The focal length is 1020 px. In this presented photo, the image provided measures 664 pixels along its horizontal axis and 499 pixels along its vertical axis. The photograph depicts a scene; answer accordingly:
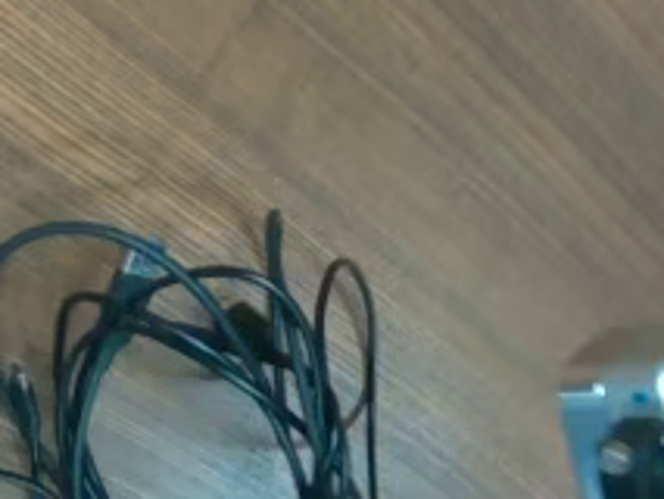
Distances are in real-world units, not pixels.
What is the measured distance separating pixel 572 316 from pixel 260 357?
0.601 feet

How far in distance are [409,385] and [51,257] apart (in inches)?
7.12

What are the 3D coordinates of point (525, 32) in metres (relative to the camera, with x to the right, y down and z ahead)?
(0.082, -0.096, 0.476)

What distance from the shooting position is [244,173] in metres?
0.390

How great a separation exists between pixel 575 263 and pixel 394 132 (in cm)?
13.0

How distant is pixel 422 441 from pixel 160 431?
13.4cm

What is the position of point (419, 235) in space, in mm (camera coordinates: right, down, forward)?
(34, -6, 449)

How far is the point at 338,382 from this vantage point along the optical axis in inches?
16.95

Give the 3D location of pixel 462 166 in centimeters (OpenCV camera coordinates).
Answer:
(5.4, -3.6, 46.1)

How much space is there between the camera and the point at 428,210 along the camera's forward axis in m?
0.452

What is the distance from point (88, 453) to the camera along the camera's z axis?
35.8cm

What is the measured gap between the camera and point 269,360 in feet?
1.314

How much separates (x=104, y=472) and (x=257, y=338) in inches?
3.10

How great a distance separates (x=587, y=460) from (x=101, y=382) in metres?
0.190

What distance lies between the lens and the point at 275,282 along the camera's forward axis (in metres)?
0.402

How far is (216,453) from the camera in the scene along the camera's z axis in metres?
0.395

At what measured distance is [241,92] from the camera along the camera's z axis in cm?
38.5

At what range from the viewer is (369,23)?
42.0 centimetres
